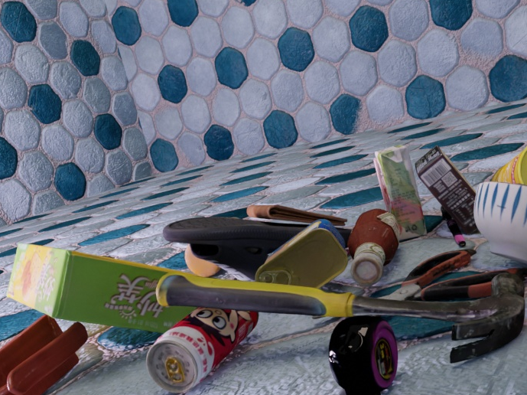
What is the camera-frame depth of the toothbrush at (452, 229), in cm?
92.8
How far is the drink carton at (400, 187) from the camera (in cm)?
95.2
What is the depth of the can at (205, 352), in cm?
65.5
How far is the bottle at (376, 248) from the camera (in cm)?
82.1
